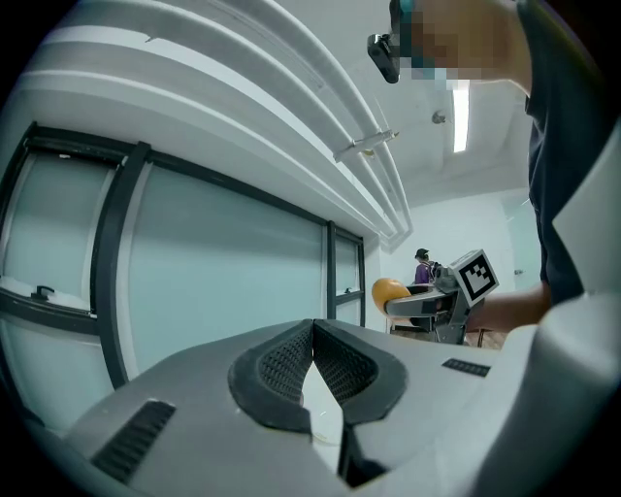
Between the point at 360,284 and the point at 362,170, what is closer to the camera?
the point at 362,170

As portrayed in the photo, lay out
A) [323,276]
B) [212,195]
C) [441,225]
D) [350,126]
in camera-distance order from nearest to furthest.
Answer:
[212,195] → [323,276] → [350,126] → [441,225]

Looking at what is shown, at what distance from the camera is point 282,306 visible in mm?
1134

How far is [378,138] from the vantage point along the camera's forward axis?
743 mm

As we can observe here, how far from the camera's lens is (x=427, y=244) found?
2.543 m

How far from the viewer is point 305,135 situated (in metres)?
0.843

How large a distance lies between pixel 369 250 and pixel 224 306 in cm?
213.9

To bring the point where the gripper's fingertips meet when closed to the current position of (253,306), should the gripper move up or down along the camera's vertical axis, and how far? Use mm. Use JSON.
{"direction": "down", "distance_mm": 362}

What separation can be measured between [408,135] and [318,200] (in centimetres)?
230.0

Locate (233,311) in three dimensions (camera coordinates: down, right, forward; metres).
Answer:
(0.412, -0.509, 0.832)

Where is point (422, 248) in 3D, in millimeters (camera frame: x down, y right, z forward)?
(17, 2270, 2603)

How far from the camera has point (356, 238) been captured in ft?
7.347

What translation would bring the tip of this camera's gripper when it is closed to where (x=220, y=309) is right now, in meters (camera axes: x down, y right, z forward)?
(0.328, -0.571, 0.664)

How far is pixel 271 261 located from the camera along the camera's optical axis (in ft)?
3.657

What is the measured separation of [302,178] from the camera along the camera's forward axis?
97.7cm

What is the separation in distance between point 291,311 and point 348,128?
2.477m

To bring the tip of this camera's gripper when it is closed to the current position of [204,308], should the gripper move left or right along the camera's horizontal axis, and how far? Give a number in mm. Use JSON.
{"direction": "left", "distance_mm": 636}

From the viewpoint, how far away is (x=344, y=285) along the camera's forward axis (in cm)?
194.7

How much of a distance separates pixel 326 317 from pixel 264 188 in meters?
1.407

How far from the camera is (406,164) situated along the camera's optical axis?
8.479ft

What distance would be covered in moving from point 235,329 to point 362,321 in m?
1.985

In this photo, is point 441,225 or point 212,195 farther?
point 441,225

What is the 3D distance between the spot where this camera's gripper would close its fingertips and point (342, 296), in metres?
1.778

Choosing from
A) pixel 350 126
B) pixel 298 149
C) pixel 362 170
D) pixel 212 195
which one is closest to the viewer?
pixel 212 195

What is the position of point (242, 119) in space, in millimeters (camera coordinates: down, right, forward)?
(-731, -403, 632)

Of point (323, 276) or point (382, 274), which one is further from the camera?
point (382, 274)

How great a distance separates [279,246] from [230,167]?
0.687 metres
